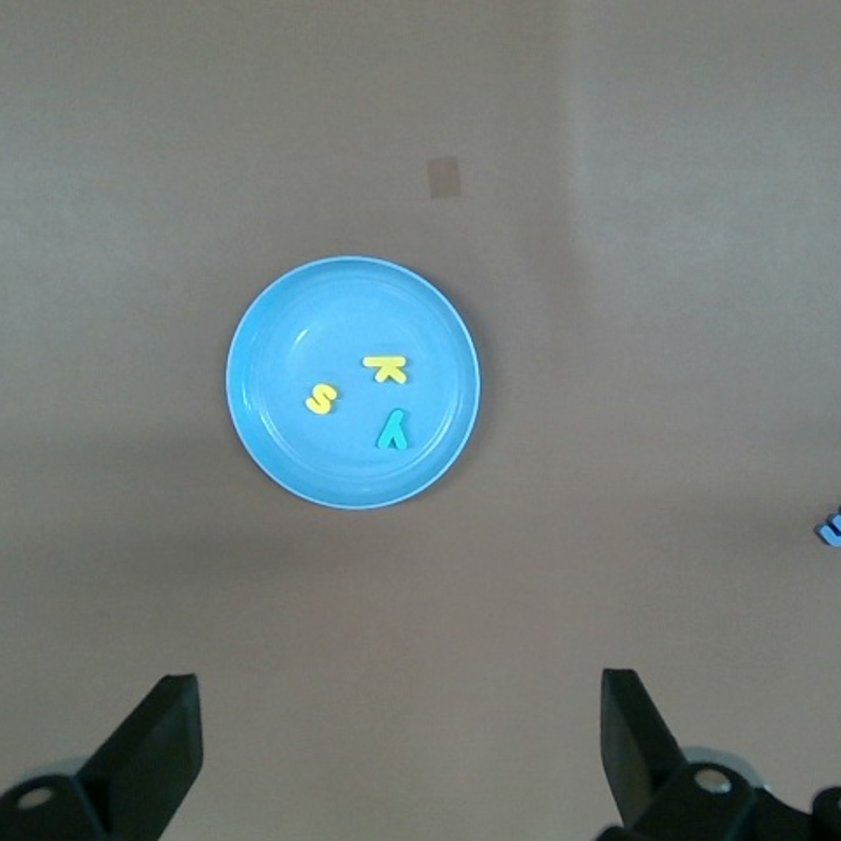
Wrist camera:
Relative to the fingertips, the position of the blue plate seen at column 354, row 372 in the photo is higher.
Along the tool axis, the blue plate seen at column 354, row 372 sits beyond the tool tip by 39 cm.
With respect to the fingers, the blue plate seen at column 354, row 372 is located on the left.
